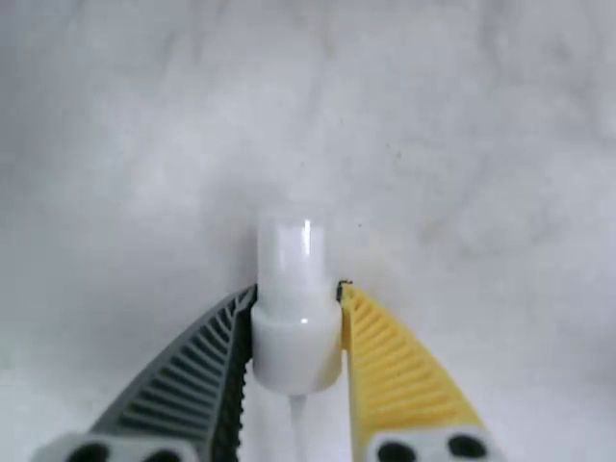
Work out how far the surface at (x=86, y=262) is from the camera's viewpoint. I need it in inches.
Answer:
5.6 in
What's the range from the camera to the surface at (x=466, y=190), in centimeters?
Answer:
14.2 cm
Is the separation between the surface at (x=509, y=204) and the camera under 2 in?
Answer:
nope
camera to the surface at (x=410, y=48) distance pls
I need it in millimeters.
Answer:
129 mm
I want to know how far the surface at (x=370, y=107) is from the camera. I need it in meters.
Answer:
0.134 m
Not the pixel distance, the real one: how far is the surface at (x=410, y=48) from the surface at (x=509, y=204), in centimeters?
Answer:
5.9 cm
